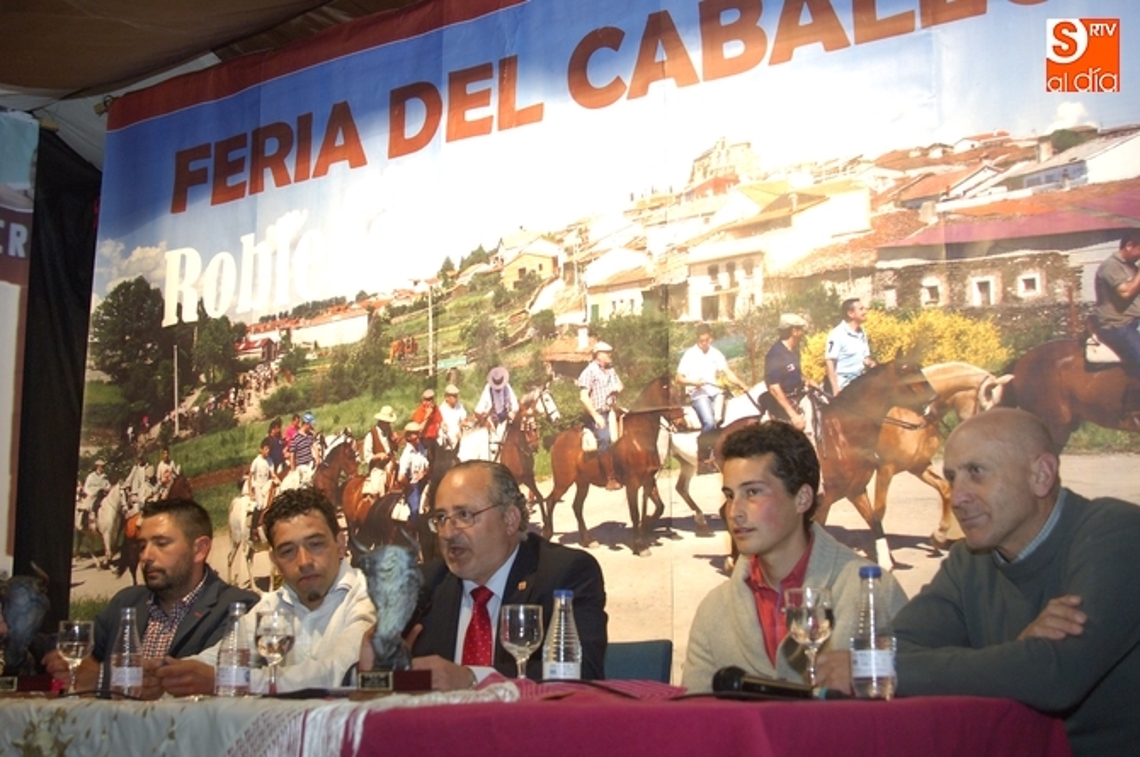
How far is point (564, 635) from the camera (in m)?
2.217
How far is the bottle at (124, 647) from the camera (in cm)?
279.0
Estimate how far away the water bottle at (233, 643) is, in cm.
269.0
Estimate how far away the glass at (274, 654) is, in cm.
247.0
